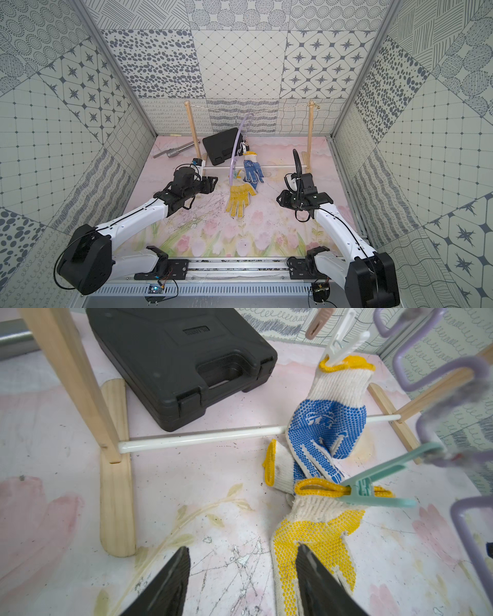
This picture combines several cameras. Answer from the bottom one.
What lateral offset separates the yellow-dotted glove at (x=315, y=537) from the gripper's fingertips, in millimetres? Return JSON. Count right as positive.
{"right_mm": 89}
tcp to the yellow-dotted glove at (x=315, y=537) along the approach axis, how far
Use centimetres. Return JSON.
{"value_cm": 8.7}
